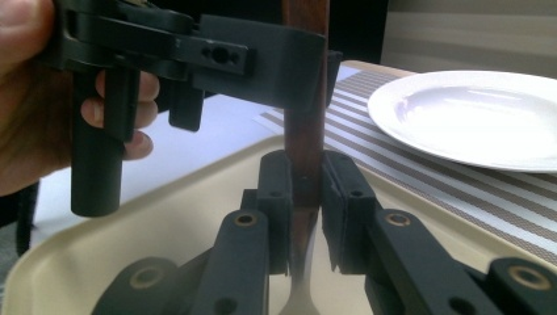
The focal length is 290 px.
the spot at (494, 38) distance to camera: 46 in
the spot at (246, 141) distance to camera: 13 in
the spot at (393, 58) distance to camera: 59 in
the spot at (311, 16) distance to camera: 3 in
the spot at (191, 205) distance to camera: 10 in
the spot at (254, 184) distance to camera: 10 in
